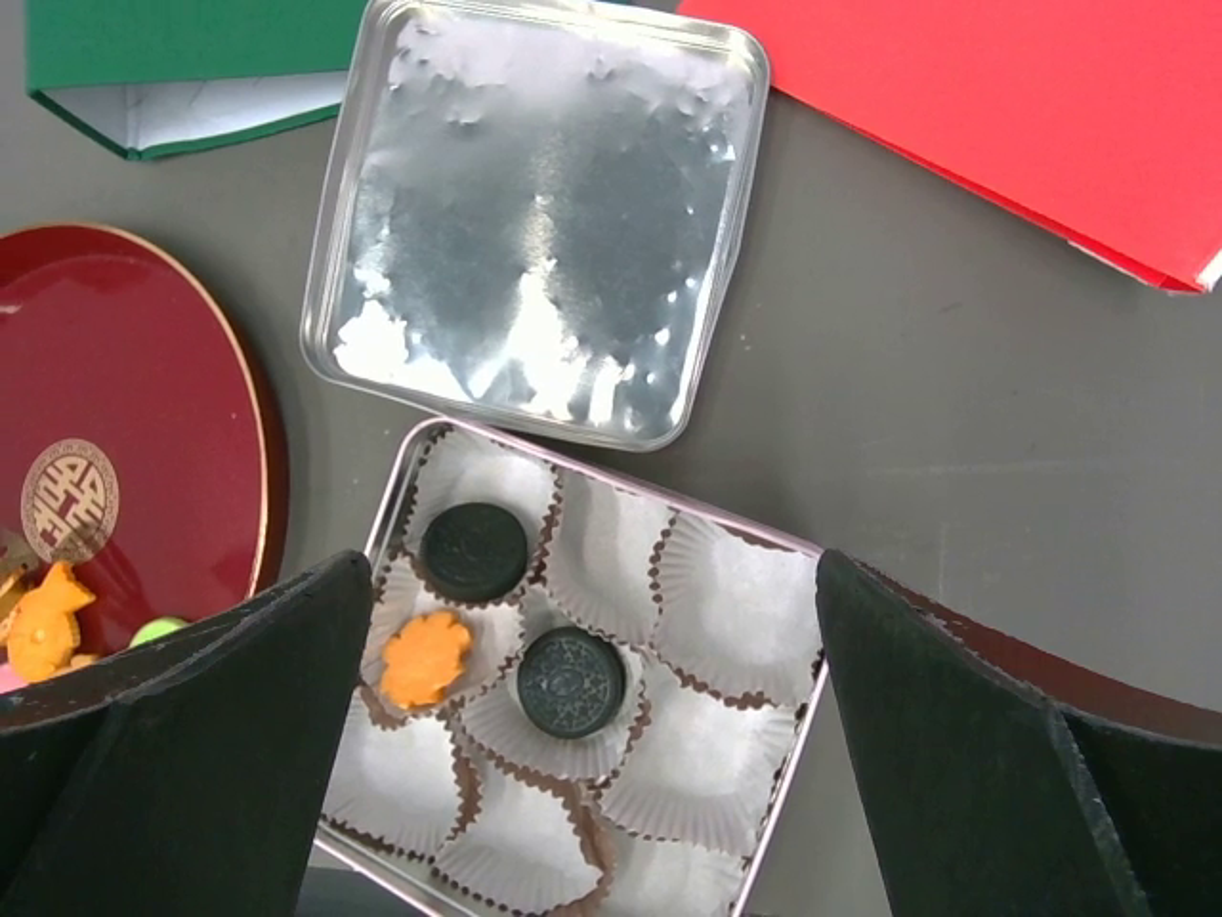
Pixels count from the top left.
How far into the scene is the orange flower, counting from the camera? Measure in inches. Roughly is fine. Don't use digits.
thirteen inches
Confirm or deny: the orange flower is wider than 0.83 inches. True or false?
true
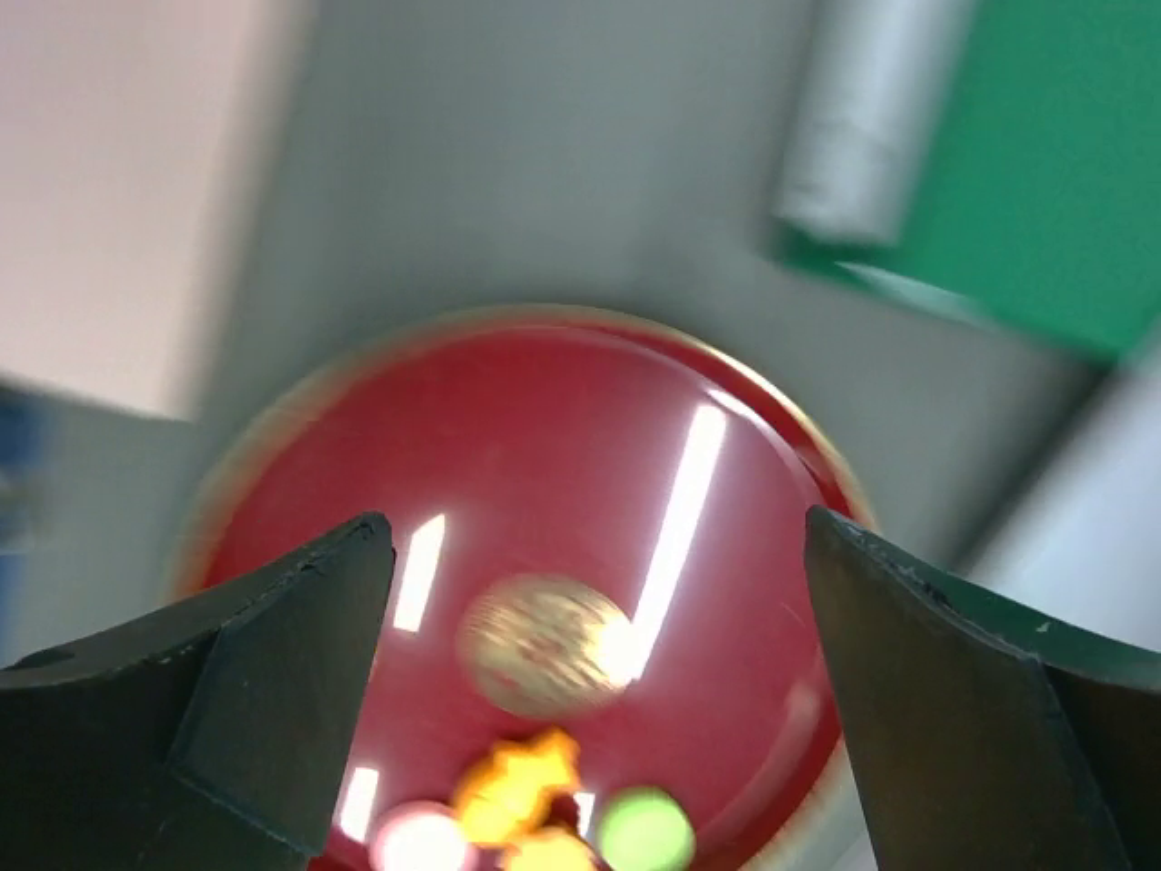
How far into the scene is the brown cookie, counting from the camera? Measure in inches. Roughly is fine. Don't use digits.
twelve inches
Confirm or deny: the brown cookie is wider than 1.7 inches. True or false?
true
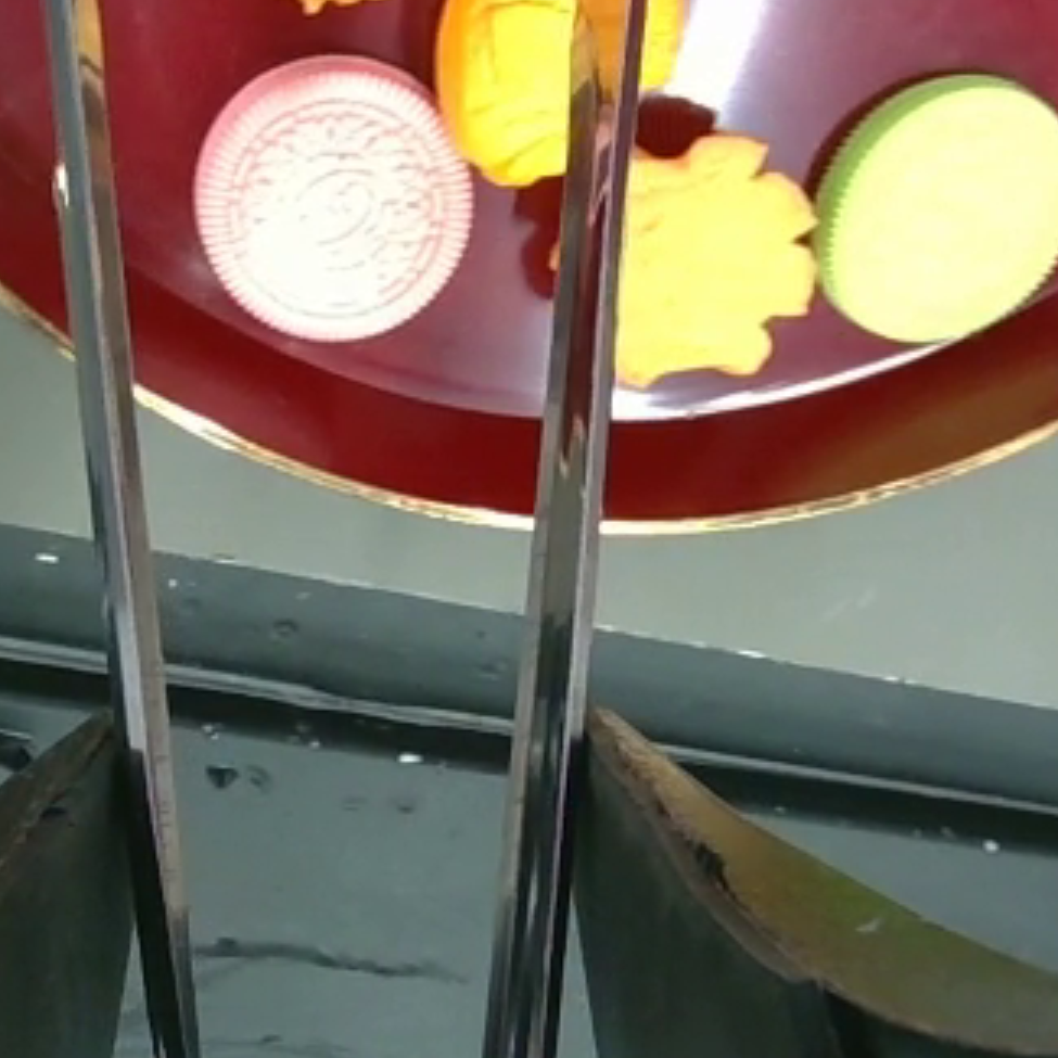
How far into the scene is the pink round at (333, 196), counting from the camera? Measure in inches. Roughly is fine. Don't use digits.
eight inches
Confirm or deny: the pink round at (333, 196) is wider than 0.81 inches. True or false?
true
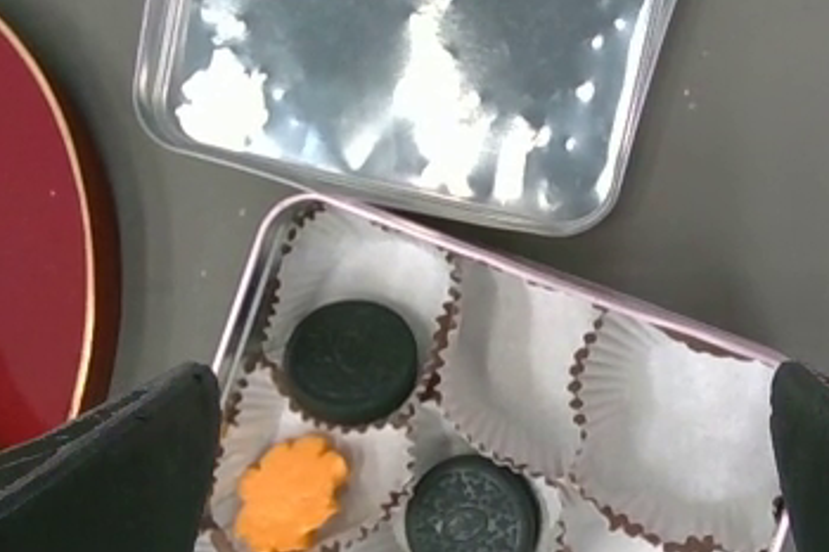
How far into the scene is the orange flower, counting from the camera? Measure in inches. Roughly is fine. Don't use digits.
thirteen inches
